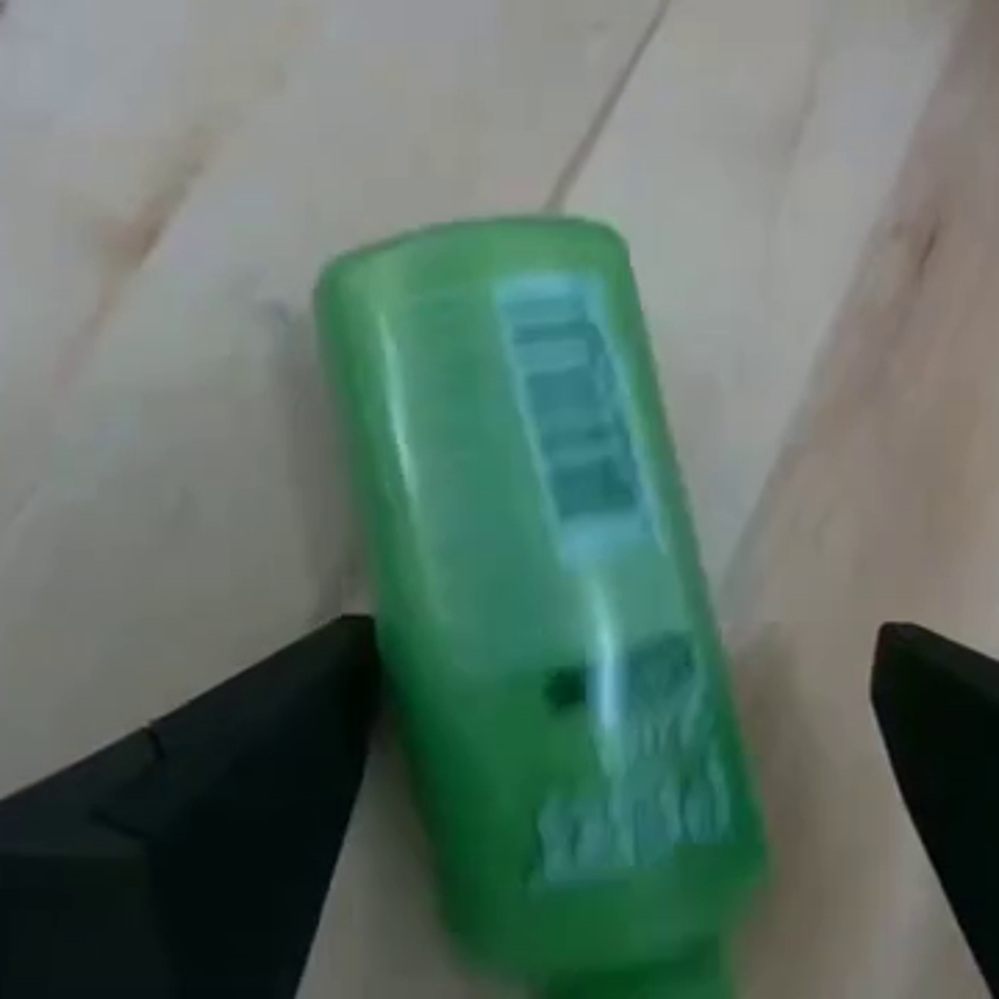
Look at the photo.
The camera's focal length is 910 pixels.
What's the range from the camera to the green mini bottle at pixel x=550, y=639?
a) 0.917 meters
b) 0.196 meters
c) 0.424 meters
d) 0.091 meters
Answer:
d) 0.091 meters
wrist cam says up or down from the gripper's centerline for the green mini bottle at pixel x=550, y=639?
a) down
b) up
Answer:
b) up
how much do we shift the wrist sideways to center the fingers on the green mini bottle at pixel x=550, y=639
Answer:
left: 0.009 meters
